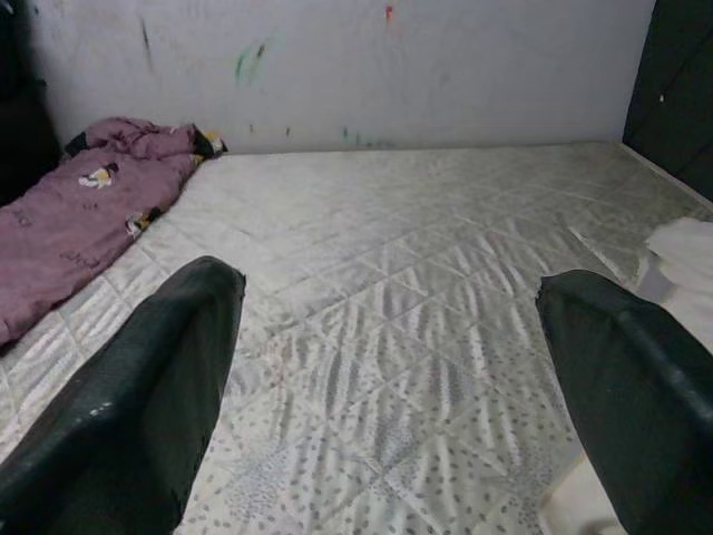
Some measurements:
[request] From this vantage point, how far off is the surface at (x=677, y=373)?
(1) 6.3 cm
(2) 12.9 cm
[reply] (1)
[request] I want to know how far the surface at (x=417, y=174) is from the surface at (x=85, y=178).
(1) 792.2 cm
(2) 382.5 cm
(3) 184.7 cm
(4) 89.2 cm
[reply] (4)
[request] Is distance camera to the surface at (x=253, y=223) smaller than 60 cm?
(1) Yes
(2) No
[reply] (2)
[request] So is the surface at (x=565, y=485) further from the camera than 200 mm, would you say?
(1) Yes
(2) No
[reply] (1)
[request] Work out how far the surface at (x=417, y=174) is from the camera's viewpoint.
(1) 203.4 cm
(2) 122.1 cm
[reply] (2)
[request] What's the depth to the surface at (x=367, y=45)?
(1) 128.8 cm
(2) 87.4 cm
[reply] (1)
